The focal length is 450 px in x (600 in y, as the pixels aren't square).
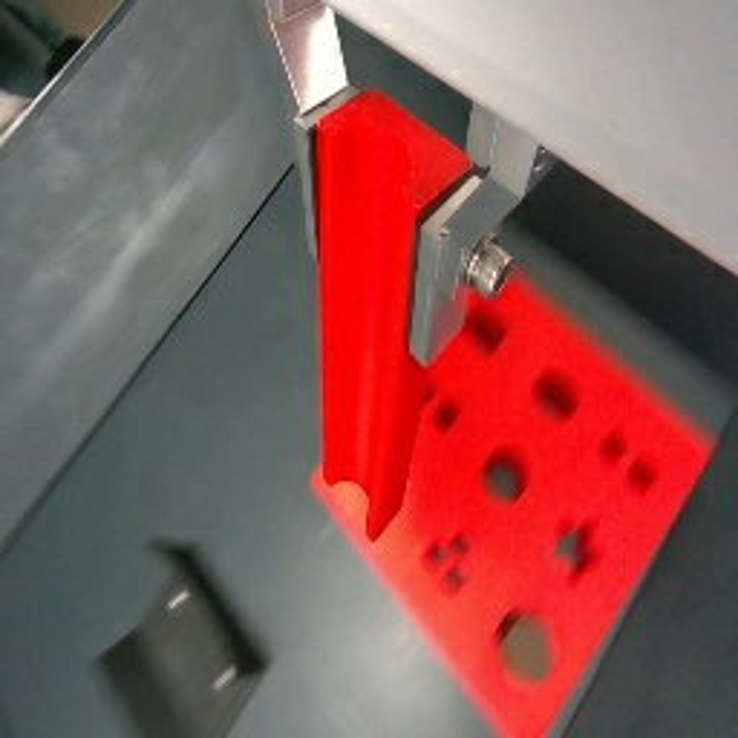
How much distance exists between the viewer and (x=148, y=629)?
0.438 metres

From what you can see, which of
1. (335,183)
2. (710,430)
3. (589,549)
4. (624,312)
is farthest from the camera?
(624,312)

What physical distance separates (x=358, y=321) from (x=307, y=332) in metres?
0.340

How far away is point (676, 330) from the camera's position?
0.412 metres

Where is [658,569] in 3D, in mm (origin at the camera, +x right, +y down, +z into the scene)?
(249, 126, 372)

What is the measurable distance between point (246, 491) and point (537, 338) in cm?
30.5

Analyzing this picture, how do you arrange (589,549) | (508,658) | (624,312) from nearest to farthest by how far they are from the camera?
(508,658) < (589,549) < (624,312)

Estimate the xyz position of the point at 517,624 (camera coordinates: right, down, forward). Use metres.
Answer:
(0.104, 0.127, 0.297)

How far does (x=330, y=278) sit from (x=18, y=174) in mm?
480

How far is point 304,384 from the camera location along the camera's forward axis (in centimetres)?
48.3

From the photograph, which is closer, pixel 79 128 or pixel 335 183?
pixel 335 183

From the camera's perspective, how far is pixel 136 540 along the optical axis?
0.472 metres

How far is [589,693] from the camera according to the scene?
1.176 feet

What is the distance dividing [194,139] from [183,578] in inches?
14.15

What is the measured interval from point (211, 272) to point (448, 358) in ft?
0.990

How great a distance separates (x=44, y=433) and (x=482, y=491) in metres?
0.468

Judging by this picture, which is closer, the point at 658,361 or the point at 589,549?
the point at 589,549

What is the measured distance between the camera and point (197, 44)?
0.505 meters

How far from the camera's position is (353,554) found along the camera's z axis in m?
0.427

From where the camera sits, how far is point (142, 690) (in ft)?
1.339

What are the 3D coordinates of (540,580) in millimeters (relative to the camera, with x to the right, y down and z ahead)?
(139, 123, 346)

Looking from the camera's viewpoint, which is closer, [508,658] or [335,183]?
[335,183]

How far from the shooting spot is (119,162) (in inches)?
19.32
